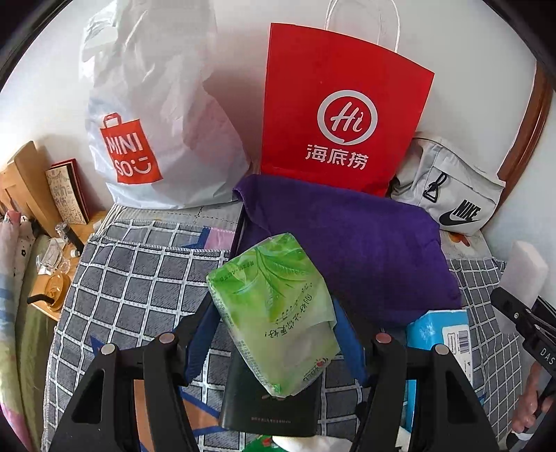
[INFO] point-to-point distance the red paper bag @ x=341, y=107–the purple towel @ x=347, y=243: 193 mm
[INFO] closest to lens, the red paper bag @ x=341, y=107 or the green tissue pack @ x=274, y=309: The green tissue pack
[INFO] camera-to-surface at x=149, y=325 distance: 207 mm
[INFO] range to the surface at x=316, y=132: 265 mm
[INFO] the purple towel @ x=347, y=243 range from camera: 304 mm
